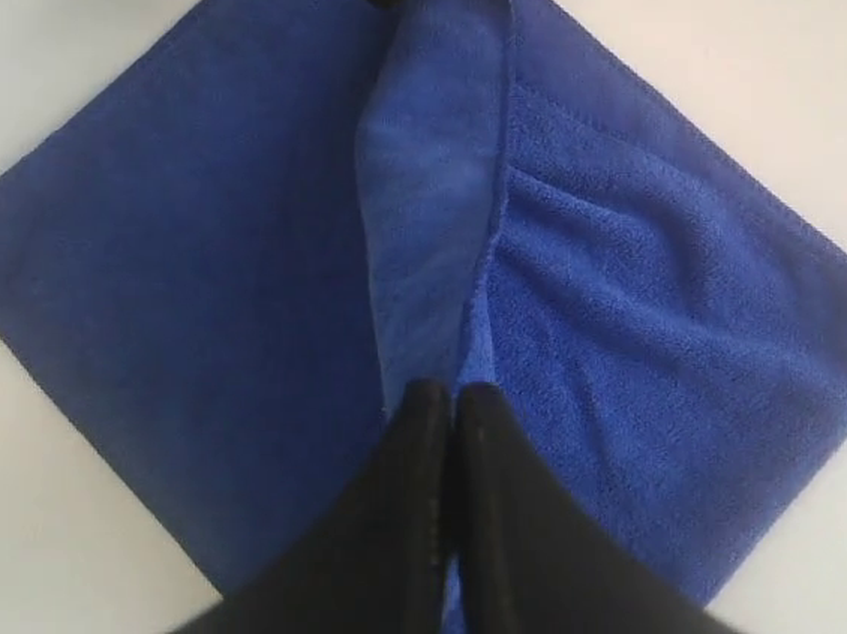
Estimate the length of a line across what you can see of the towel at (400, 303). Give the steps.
Physical size ≈ 34.3 cm
Edges: (124, 73), (729, 576)
Size in the image = √((729 - 124)² + (576 - 73)²) = 787 px
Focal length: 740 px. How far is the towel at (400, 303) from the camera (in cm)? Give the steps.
Depth = focal length × physical size / size in the image = 740 × 34.3 / 787 = 32.3 cm
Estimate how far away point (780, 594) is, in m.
0.296
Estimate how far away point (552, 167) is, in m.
0.322
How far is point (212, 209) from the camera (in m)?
0.335
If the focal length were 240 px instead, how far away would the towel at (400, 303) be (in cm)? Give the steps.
Depth = focal length × physical size / size in the image = 240 × 34.3 / 787 = 10.5 cm
